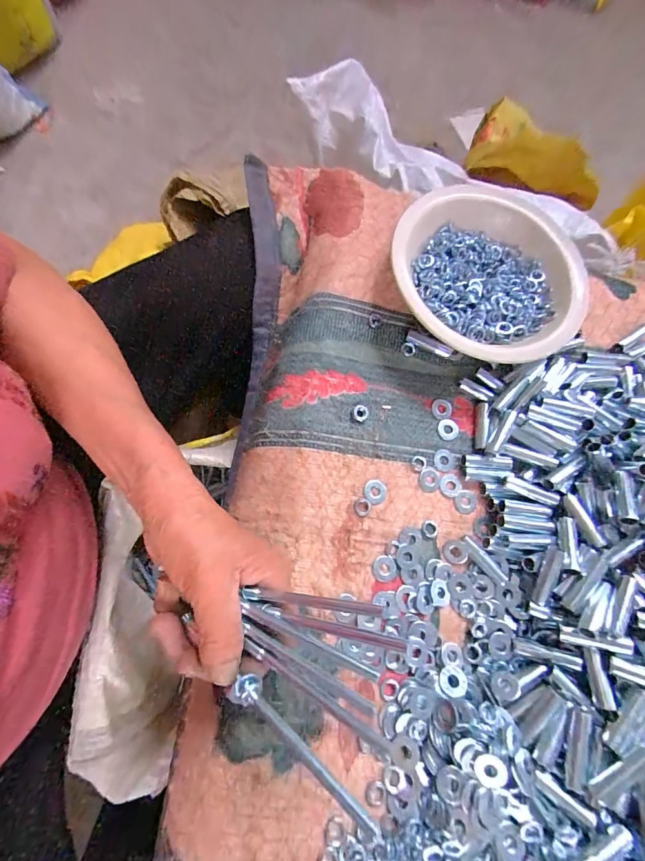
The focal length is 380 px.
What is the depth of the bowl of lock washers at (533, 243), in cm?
33.6
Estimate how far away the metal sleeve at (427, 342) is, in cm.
33.5
